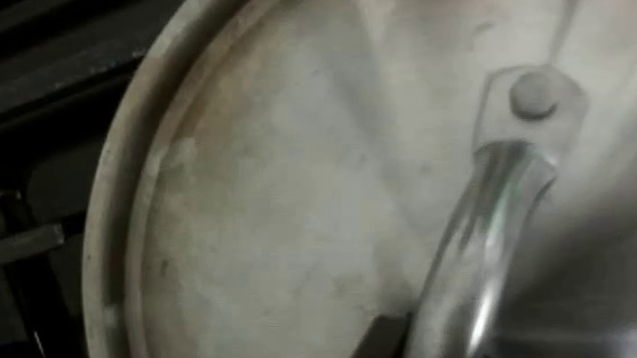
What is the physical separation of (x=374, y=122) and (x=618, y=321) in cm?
6.3

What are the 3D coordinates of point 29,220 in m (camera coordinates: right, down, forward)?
(-0.123, 0.017, 0.348)

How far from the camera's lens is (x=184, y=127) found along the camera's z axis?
192 millimetres

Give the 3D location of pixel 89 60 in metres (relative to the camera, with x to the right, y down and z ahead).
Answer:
(-0.076, -0.039, 0.277)

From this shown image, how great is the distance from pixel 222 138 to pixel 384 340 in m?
0.06

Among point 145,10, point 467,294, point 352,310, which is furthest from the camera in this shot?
point 145,10

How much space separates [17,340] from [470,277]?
0.26 meters

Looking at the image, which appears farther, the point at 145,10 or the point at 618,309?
the point at 145,10

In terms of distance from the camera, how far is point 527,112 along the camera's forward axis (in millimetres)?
166

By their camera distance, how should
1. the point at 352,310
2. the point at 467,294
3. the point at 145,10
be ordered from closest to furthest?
1. the point at 467,294
2. the point at 352,310
3. the point at 145,10

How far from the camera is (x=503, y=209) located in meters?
0.15

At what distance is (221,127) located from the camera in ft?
0.62

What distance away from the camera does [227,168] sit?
0.623ft

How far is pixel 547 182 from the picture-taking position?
0.16 metres

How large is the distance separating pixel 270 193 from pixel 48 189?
0.19 meters

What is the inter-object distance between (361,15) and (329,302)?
2.40 inches

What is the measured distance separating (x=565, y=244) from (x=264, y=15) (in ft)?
0.26

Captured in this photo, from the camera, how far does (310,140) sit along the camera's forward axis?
0.18 meters

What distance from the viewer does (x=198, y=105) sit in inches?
7.52

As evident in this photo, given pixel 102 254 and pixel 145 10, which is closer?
pixel 102 254

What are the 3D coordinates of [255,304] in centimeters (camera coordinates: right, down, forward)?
(-1.4, 2.8, 18.7)

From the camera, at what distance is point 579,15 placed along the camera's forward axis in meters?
0.17

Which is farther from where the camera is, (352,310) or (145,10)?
(145,10)
